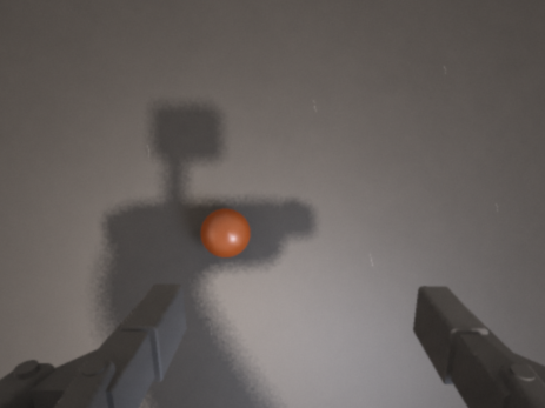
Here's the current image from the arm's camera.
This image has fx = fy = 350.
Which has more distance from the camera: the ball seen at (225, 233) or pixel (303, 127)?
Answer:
pixel (303, 127)
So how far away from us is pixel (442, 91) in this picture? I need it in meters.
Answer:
around 0.399 meters
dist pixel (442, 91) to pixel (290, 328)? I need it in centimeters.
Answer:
around 31.5 centimeters
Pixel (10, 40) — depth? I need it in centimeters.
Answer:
around 31.4 centimeters
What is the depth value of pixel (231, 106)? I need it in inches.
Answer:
around 13.6 inches
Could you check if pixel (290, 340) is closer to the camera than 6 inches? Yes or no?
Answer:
no
